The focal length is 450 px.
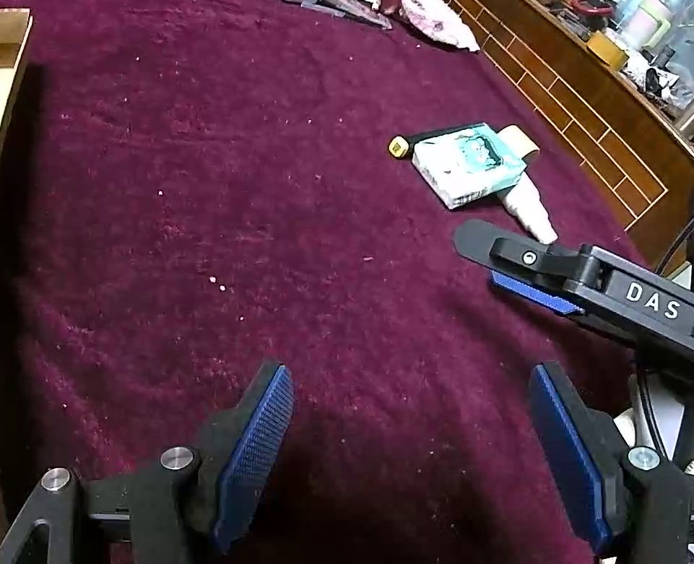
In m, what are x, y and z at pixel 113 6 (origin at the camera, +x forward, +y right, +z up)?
(0.280, -0.205, 0.222)

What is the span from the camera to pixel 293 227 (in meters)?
0.229

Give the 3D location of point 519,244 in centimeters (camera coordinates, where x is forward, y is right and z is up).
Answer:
(16.6, 6.8, 1.5)

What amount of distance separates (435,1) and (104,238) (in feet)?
1.842

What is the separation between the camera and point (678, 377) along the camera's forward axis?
141mm

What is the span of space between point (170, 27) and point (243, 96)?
10.6 centimetres

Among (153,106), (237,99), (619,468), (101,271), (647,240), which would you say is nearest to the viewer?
(619,468)

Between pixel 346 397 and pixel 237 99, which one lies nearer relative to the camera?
pixel 346 397

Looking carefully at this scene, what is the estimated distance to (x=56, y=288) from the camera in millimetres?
153

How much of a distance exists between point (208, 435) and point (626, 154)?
104.7 cm

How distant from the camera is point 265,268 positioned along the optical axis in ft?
0.678

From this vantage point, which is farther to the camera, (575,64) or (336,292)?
(575,64)

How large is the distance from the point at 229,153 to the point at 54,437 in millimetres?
177

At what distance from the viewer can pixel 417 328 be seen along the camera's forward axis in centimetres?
22.3

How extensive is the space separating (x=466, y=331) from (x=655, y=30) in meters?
1.166

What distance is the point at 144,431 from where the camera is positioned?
0.461 feet

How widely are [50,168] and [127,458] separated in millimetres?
144

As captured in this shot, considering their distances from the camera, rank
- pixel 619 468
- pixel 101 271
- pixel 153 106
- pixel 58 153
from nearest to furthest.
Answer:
pixel 619 468
pixel 101 271
pixel 58 153
pixel 153 106

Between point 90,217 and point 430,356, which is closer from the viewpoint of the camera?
point 90,217

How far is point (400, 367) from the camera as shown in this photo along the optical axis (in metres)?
0.204

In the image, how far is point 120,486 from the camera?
0.076 m

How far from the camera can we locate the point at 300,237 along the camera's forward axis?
0.746ft

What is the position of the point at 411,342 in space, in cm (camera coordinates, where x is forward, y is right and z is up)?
(21.6, 3.1, -3.0)
